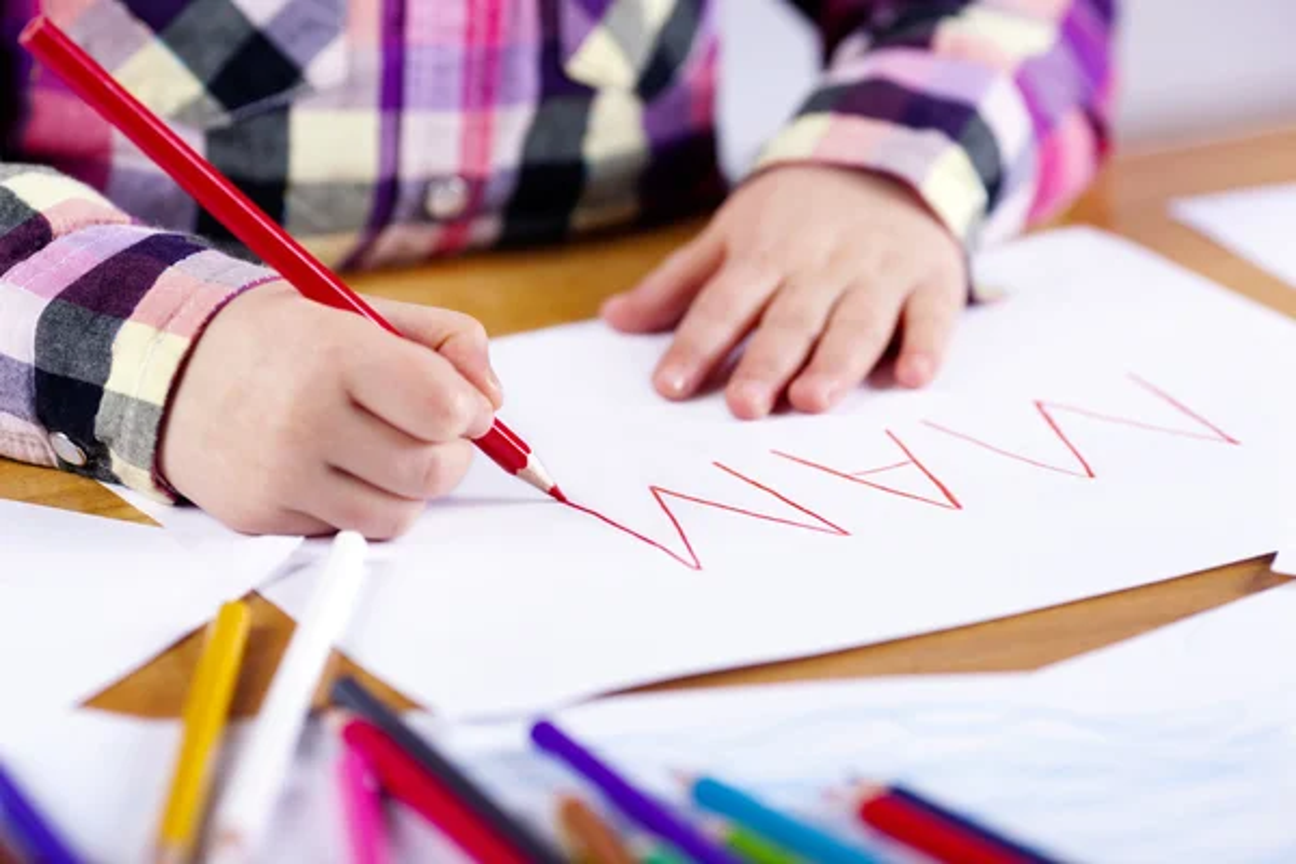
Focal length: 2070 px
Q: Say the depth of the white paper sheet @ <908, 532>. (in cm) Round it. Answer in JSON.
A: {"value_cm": 47}
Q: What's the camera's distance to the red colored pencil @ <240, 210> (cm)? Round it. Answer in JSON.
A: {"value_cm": 46}
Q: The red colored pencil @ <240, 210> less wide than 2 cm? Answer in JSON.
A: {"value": true}
